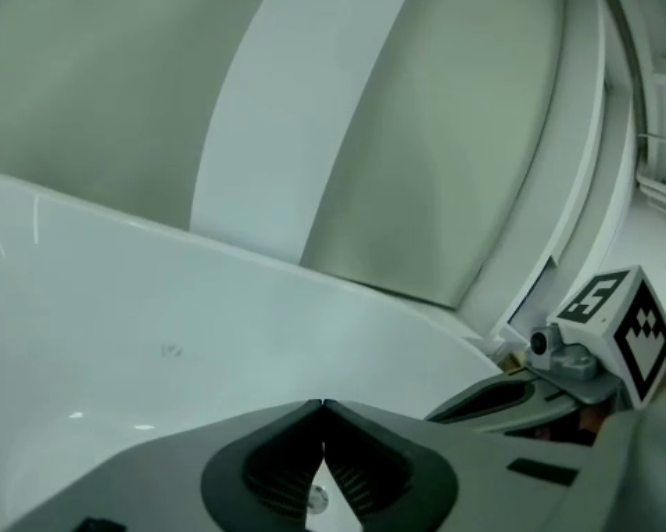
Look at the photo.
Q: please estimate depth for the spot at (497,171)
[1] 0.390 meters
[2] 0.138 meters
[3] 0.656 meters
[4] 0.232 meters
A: [3]
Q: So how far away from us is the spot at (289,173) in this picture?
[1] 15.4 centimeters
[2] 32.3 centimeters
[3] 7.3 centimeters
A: [2]
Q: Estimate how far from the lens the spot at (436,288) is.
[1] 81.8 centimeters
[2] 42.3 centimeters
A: [1]
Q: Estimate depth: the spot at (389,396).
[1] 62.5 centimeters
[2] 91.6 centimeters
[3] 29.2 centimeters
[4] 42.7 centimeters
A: [4]
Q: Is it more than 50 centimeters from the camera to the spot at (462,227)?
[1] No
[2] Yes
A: [2]
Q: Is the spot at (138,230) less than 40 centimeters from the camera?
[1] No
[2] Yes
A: [2]
